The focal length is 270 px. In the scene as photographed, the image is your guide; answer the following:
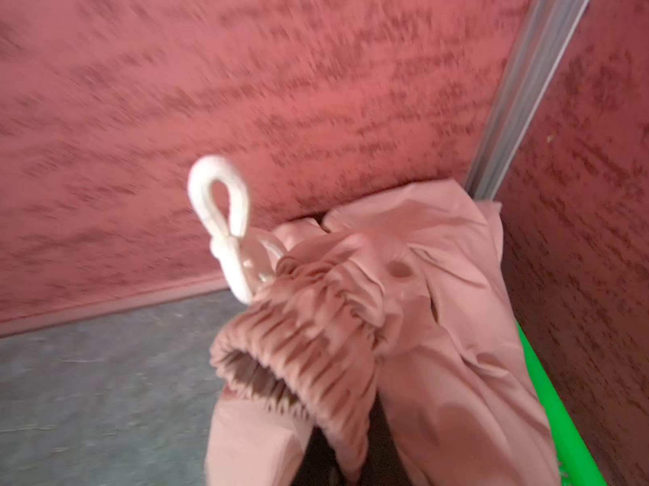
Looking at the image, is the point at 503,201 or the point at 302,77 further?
the point at 503,201

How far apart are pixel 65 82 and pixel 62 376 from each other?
35.8cm

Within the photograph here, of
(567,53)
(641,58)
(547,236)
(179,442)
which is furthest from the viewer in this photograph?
(179,442)

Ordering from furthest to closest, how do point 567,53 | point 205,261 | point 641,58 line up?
point 205,261 > point 567,53 > point 641,58

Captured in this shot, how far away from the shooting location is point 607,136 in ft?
0.718

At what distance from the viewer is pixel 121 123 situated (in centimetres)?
26.2

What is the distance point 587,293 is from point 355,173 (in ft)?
0.917

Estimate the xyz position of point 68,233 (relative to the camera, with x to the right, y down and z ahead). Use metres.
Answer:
(-0.305, -0.011, 0.352)

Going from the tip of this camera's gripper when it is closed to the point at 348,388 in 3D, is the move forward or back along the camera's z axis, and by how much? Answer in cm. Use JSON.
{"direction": "back", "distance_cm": 2.4}

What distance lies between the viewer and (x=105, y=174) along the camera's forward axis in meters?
0.299

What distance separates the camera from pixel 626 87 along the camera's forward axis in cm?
19.9

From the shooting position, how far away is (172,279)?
0.458 metres

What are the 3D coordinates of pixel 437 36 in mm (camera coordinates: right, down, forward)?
(106, -181, 244)

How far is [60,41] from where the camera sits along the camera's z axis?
0.695 ft

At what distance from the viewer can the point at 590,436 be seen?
0.939 ft

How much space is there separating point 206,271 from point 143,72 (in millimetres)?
281

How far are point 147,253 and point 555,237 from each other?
0.519 metres

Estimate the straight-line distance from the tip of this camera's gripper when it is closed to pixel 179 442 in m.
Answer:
0.337

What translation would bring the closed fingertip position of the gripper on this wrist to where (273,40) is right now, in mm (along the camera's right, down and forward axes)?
(-48, -207, 134)

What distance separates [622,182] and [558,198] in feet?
0.209

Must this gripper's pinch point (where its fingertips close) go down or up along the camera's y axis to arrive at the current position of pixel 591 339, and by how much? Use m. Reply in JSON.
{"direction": "down", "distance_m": 0.046}

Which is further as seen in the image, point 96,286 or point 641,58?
point 96,286

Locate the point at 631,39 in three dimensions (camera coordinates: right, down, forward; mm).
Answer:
(237, -147, 189)

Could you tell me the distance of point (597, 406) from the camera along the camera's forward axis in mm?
273

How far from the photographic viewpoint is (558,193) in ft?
0.905

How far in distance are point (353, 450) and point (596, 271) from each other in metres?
0.322
